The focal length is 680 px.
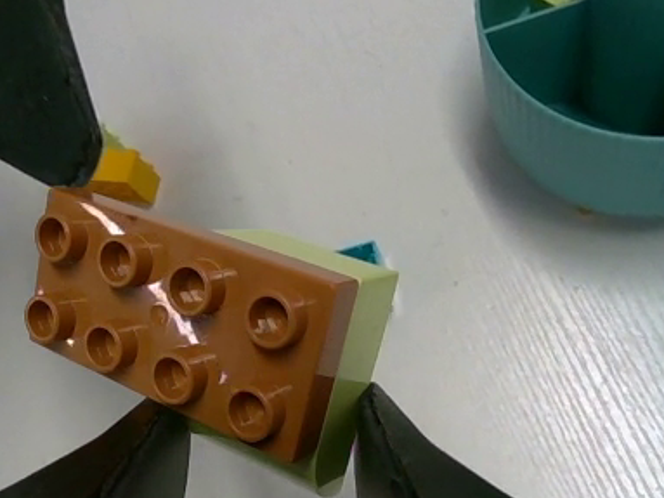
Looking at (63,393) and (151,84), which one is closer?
(63,393)

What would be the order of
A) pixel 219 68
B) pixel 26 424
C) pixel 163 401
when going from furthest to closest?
pixel 219 68 → pixel 26 424 → pixel 163 401

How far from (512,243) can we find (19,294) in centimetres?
30.5

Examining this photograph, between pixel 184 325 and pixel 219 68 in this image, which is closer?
pixel 184 325

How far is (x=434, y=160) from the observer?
38.3 cm

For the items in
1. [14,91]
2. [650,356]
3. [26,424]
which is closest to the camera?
[14,91]

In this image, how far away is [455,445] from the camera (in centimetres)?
32.2

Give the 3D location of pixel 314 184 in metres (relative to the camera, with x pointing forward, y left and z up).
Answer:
(0.398, 0.010, 0.036)

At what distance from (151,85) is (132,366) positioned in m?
0.376

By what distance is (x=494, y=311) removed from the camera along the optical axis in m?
0.342

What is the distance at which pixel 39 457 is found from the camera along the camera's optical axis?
38.1 cm

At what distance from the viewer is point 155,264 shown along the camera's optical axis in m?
0.118

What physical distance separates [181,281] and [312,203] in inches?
11.05

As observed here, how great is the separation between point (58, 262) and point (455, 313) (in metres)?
0.251

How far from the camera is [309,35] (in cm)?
44.0

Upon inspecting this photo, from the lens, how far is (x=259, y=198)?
15.95 inches

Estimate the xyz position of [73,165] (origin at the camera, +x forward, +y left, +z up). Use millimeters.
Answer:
(144, 55, 18)

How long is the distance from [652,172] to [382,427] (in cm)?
20.5

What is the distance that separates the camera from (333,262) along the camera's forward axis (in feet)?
0.411

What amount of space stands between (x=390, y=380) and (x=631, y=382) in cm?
11.2

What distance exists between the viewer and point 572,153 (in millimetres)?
284

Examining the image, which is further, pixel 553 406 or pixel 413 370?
pixel 413 370

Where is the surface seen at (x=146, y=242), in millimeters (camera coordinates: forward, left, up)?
(118, 32, 1)
